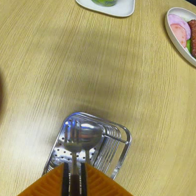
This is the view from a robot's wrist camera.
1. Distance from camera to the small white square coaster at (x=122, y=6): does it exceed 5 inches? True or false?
true
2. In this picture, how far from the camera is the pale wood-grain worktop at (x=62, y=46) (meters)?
It's roughly 0.274 meters from the lens.
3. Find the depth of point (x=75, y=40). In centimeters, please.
I'd say 28.1 centimeters.
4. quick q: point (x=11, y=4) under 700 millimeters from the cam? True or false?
true
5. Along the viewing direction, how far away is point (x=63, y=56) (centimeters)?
27.0 centimeters or so.
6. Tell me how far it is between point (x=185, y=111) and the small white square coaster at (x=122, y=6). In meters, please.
They're about 0.296 meters apart.
